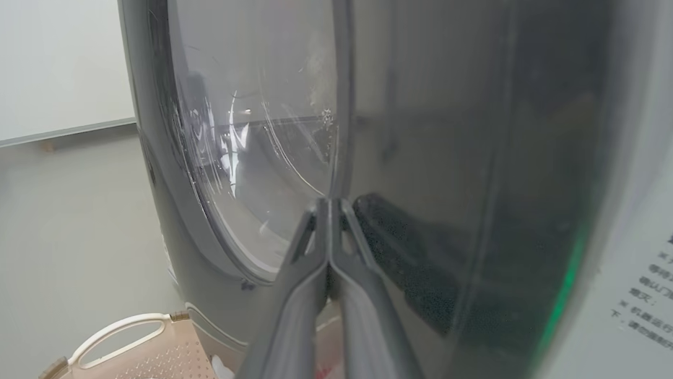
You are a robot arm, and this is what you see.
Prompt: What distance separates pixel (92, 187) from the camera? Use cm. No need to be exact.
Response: 94

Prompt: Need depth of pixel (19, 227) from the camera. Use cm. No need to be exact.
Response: 76

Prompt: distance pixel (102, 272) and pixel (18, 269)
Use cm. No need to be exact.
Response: 16

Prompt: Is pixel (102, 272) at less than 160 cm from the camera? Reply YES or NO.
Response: YES

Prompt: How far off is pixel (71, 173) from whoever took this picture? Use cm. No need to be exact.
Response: 100

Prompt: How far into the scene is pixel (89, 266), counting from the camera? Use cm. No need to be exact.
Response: 69

